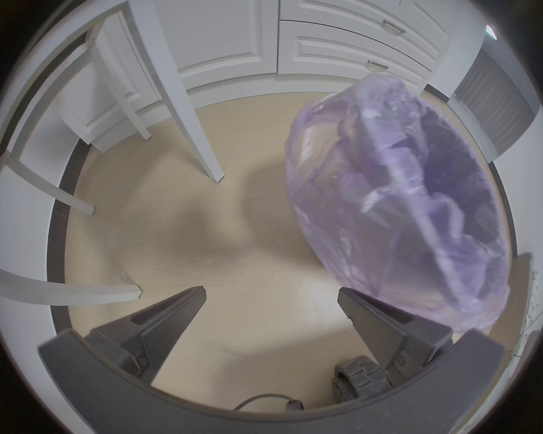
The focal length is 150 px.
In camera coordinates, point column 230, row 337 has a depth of 8.8 inches.
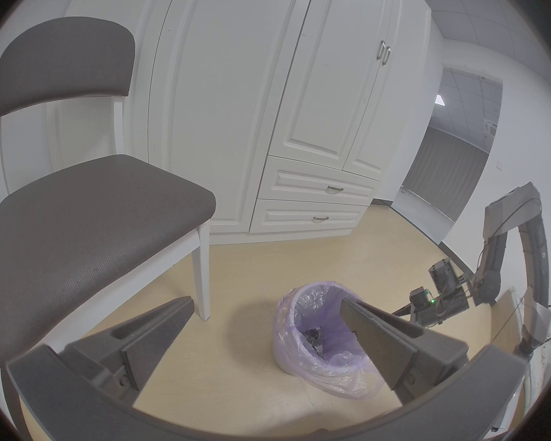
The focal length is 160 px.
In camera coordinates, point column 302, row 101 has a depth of 19.2 inches.
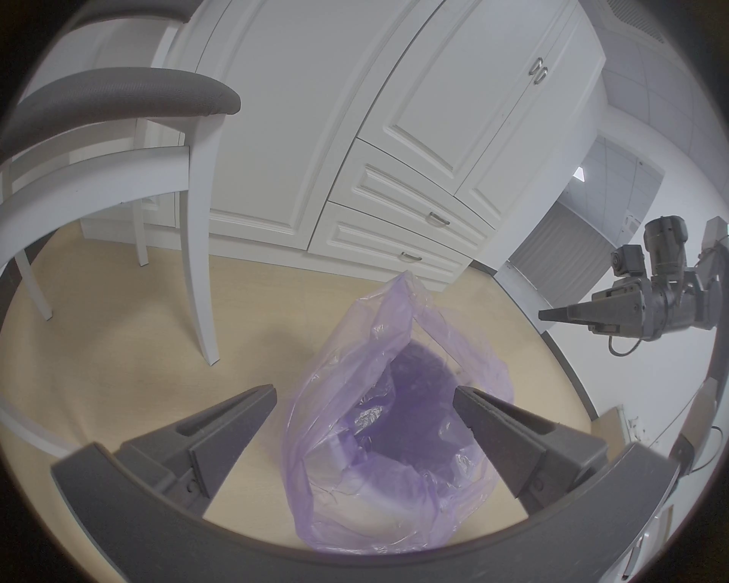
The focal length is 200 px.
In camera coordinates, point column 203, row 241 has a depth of 6.8 inches.
